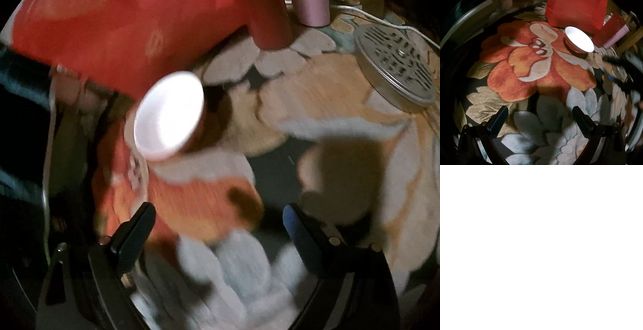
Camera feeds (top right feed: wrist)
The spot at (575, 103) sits 18.3 cm from the camera.
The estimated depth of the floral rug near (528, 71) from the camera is 18.0 cm.
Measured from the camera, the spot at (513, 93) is 16.2 cm away.
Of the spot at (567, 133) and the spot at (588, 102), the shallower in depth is the spot at (567, 133).
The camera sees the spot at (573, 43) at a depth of 17.0 cm.
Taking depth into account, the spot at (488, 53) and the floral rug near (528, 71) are 13.1 cm apart.
